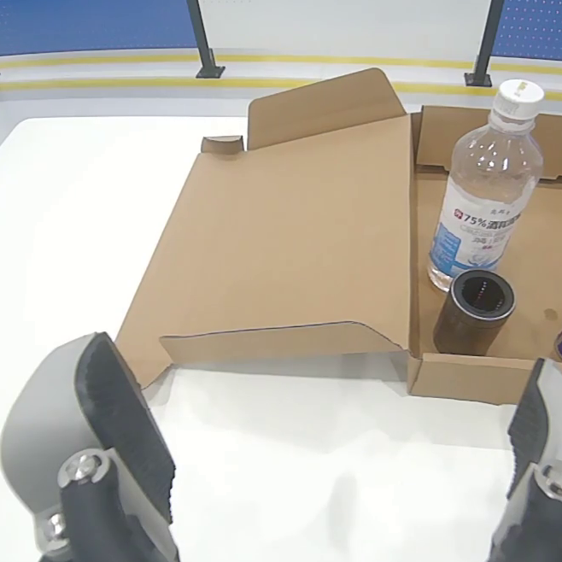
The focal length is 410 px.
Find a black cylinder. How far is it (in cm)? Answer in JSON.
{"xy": [480, 303], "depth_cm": 33.5}
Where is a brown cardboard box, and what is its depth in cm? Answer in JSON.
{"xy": [324, 194], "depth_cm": 41.9}
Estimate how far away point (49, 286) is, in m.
0.425
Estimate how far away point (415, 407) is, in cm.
34.4
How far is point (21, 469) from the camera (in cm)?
9.0
